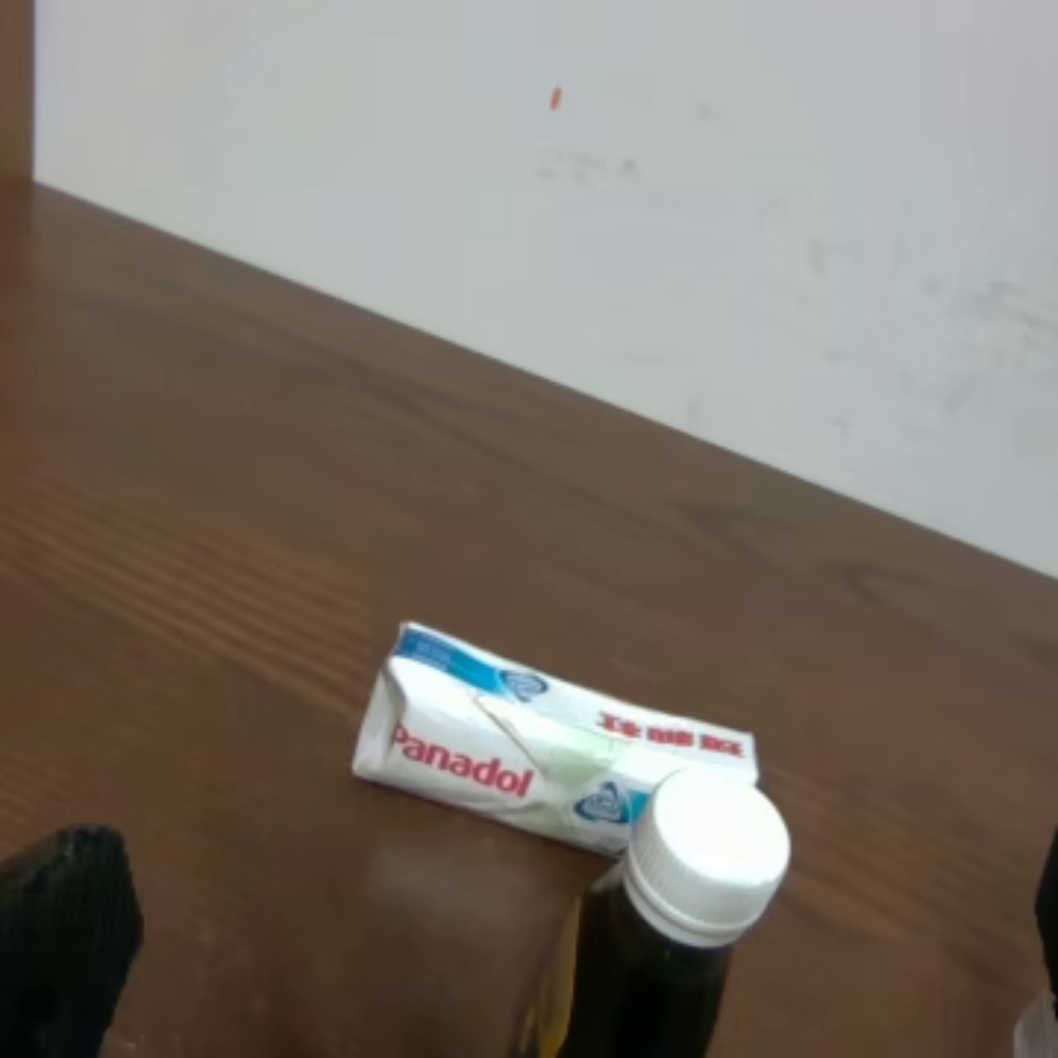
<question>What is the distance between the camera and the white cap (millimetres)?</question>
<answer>184 millimetres</answer>
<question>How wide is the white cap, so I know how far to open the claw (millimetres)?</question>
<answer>28 millimetres</answer>
